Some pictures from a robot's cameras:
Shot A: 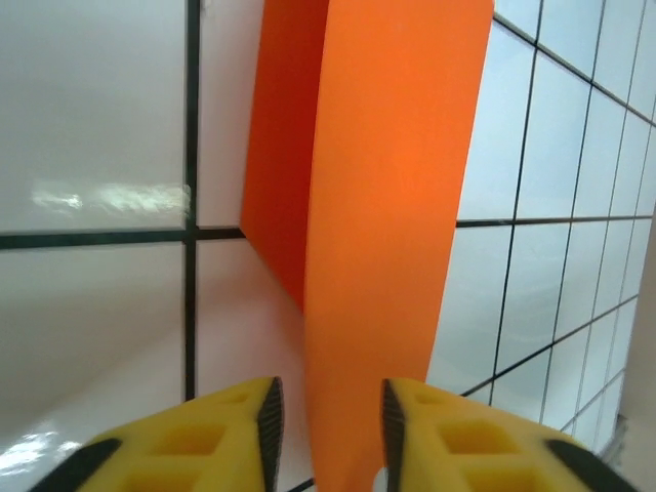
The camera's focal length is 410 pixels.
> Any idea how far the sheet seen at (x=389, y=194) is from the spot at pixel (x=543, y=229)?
about 18.1 centimetres
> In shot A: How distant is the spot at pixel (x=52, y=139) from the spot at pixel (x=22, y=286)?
about 3.3 centimetres
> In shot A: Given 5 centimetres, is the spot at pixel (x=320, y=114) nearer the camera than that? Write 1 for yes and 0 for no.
0
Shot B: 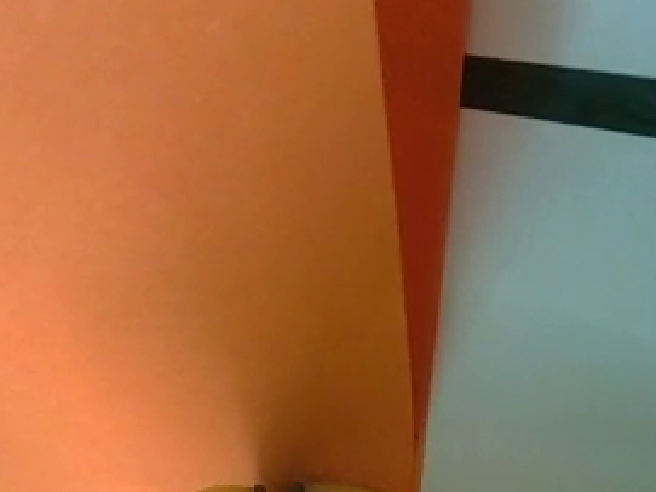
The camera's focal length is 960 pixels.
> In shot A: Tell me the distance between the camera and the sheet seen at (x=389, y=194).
about 14.5 centimetres
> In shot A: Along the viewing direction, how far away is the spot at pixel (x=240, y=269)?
about 12.3 centimetres
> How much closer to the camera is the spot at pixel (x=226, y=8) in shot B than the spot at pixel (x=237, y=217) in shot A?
4.6 centimetres
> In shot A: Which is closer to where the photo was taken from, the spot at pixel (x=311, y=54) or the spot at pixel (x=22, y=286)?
the spot at pixel (x=22, y=286)
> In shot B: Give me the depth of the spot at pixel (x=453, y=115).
about 7.2 centimetres
